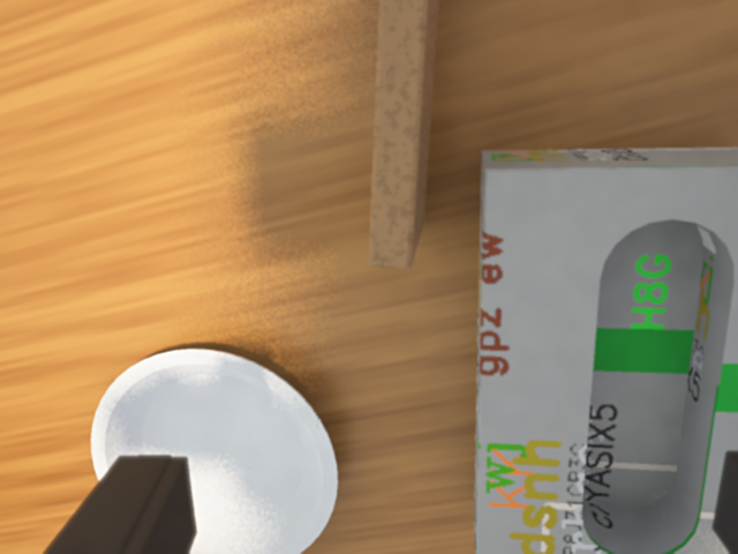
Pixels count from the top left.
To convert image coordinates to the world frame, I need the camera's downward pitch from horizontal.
about 70 degrees
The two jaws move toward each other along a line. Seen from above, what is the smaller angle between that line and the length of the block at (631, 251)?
about 89 degrees
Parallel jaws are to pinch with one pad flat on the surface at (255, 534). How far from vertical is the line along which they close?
about 42 degrees
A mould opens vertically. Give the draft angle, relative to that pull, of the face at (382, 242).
about 90 degrees
